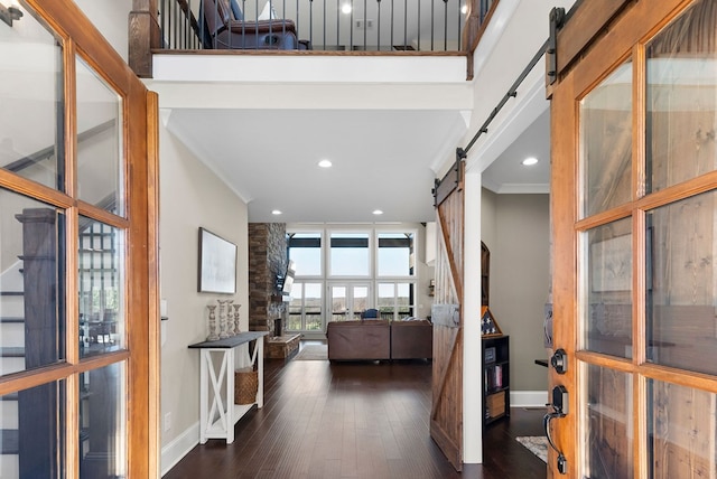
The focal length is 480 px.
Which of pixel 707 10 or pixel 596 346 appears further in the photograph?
pixel 596 346

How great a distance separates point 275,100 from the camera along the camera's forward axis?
10.9 ft

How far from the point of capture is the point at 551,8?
191 centimetres

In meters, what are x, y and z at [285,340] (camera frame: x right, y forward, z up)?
(-1.50, 9.81, -2.07)

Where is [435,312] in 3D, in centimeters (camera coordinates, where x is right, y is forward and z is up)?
(70, 441, -67)

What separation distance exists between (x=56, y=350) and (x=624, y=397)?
1358 millimetres

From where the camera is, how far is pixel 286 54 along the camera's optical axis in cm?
328

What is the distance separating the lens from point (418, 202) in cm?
654

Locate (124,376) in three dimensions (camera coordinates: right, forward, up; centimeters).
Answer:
(-66, 136, -39)

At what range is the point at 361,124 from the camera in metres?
3.63

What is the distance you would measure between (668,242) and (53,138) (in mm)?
1389

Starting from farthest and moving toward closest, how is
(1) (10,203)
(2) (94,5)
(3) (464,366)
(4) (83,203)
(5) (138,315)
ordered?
(3) (464,366)
(2) (94,5)
(5) (138,315)
(4) (83,203)
(1) (10,203)

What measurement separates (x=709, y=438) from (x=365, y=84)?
2875 millimetres

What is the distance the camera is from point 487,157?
10.4 ft

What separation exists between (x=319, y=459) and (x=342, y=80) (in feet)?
9.25

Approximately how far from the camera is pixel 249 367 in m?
5.39

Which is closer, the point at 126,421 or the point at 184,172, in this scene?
the point at 126,421

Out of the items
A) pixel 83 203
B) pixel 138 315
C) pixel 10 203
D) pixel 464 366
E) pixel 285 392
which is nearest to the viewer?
pixel 10 203

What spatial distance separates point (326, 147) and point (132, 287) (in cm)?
293

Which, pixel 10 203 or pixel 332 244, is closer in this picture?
pixel 10 203

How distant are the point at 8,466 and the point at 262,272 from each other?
30.6ft

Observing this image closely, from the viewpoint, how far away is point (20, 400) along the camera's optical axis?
3.15ft

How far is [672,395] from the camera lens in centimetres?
102
